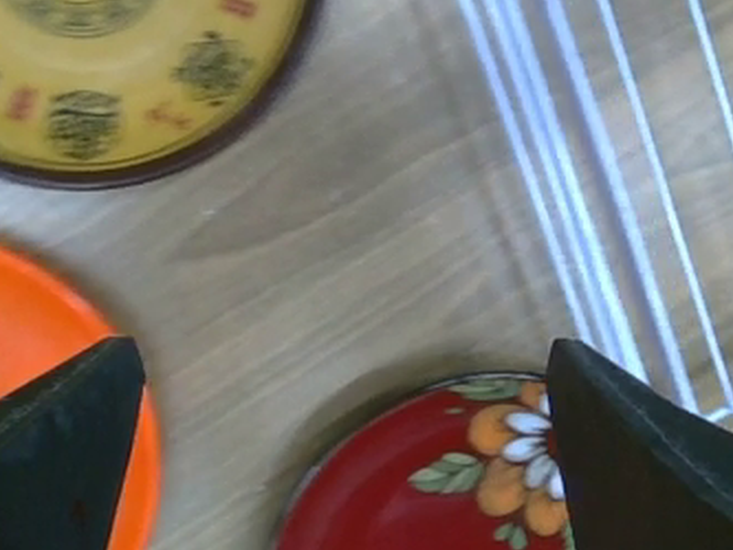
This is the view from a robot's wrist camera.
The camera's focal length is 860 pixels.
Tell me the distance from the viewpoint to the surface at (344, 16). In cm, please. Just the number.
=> 27.9
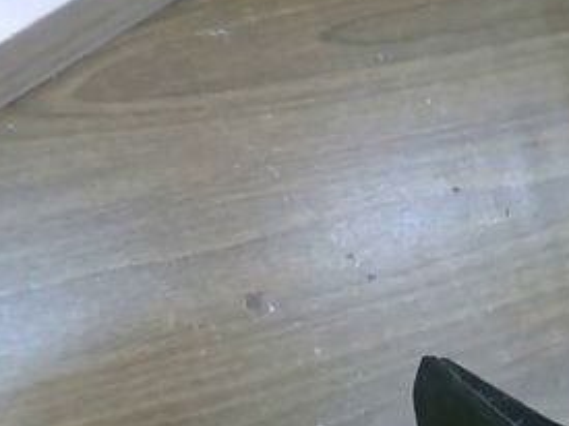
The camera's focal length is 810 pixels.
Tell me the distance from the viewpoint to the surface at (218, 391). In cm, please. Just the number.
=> 28.3
